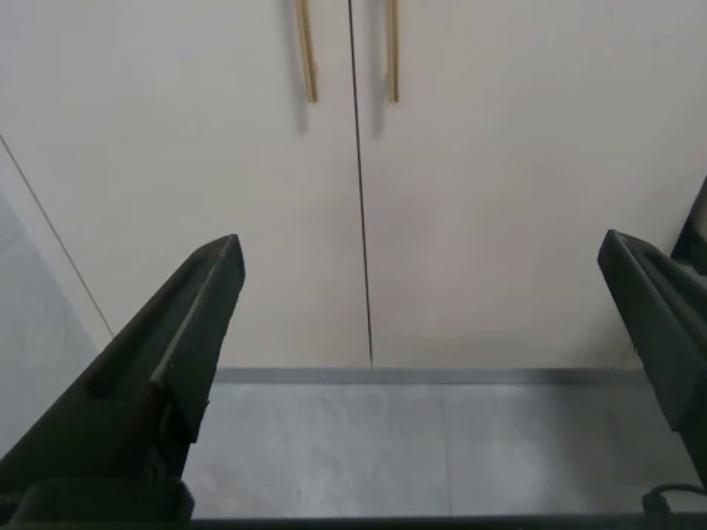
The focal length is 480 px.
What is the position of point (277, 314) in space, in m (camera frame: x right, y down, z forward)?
(-0.116, 0.076, 0.750)

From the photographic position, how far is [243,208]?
624 millimetres

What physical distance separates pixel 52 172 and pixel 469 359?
0.66m

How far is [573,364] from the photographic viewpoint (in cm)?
79.1

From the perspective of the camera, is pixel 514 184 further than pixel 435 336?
No

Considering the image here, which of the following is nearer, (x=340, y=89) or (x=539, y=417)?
(x=340, y=89)

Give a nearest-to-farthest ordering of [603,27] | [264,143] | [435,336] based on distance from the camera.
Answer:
[603,27]
[264,143]
[435,336]

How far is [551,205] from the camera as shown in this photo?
59.2cm

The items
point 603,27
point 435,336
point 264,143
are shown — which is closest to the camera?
point 603,27

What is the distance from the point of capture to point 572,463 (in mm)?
783

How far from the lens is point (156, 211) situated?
0.63 metres

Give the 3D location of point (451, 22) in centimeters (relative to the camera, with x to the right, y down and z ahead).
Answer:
(9.7, -23.9, 46.4)

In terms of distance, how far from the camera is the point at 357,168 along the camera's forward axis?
0.58m

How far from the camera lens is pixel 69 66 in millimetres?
516

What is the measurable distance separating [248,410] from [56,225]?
0.46 metres

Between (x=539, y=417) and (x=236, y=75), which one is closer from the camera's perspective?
(x=236, y=75)

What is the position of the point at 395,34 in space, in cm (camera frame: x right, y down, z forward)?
(4.0, -21.9, 45.2)

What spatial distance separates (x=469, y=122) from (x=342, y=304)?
331mm

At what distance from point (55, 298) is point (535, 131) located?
694mm

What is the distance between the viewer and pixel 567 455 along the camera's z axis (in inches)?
31.30

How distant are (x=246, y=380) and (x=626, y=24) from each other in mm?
838

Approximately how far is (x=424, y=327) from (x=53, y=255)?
0.54m

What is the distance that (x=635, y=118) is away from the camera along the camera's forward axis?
0.51 metres
